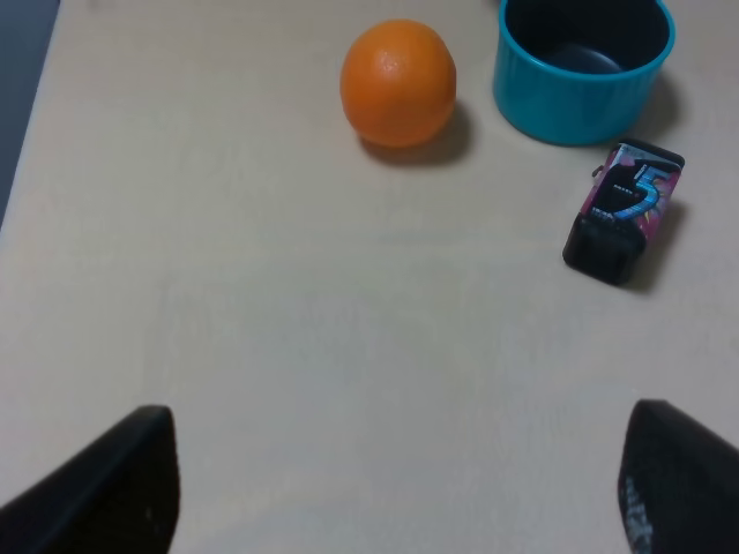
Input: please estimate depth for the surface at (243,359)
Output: Estimated at 393 mm.
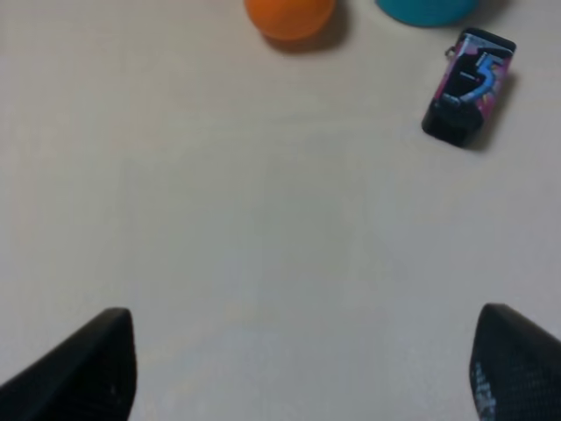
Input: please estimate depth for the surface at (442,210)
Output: Estimated at 414 mm.
